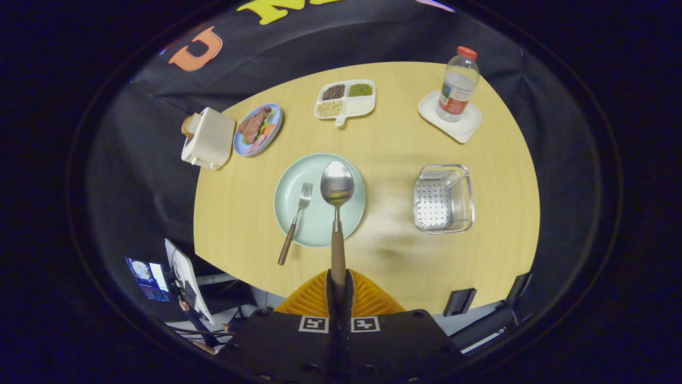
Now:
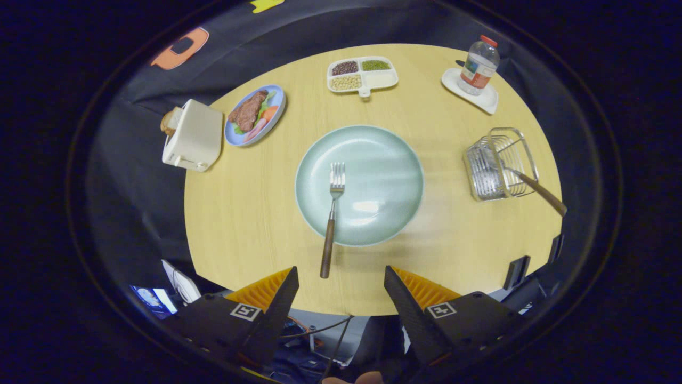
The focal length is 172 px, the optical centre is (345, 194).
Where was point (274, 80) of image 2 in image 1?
[279, 96]
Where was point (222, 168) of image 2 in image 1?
[229, 170]
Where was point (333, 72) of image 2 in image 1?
[323, 96]
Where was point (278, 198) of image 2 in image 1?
[264, 202]
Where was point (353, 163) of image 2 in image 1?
[318, 183]
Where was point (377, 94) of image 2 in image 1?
[352, 122]
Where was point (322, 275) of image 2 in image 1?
[279, 262]
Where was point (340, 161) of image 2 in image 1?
[309, 181]
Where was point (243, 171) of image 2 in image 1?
[243, 177]
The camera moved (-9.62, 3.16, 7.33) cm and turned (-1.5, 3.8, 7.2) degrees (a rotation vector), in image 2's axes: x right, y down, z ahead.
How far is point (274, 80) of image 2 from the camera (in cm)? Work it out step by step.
Match in image 1: (279, 96)
Lens distortion: too large to triangulate
Estimated depth ≈ 39.0 cm
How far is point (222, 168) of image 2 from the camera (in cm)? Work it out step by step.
Match in image 1: (229, 170)
Lens distortion: too large to triangulate
Estimated depth ≈ 37.6 cm
